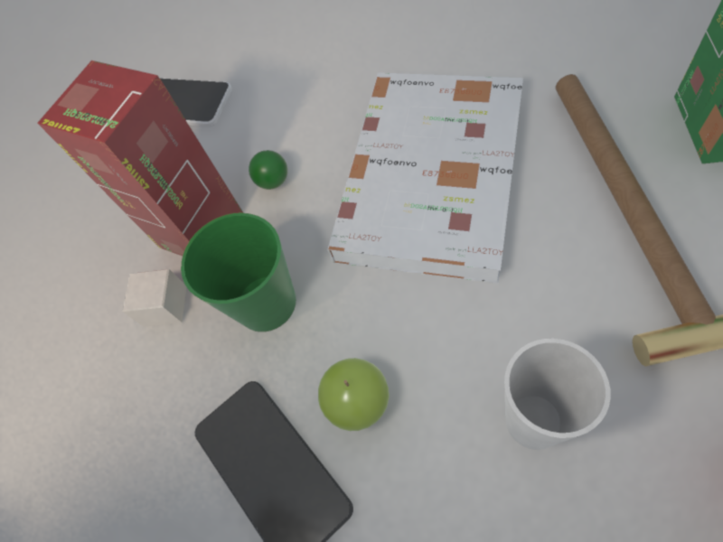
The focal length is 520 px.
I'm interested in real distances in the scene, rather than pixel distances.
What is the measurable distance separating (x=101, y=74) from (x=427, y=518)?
0.44 meters

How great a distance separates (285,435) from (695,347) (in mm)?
345

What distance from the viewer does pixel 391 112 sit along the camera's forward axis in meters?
0.58

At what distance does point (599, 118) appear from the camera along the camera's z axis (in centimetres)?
53.7

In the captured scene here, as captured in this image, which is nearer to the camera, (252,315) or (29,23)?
(252,315)

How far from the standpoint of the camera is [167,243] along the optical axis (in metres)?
0.55

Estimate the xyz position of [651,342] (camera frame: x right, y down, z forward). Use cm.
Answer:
(23.4, 5.8, 42.2)

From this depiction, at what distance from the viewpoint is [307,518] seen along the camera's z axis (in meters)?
0.42

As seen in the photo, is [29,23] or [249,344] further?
[29,23]

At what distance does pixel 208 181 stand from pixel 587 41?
47.2 centimetres

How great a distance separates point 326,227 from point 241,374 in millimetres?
174

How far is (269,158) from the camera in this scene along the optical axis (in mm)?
558

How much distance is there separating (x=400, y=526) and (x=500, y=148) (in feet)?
1.20

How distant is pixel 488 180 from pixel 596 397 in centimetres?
24.5

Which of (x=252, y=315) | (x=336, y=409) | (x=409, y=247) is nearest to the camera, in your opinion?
(x=336, y=409)

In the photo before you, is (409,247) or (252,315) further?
(409,247)

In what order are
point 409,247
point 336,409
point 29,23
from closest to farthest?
point 336,409, point 409,247, point 29,23

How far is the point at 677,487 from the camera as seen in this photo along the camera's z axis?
39.6cm

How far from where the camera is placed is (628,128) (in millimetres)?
555

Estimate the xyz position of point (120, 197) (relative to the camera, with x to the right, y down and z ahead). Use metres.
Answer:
(-0.221, -0.067, 0.479)

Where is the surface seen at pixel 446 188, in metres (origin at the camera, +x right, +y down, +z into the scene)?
(0.085, -0.082, 0.522)

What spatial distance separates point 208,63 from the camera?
0.71 m

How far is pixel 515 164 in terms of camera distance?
55.5 centimetres
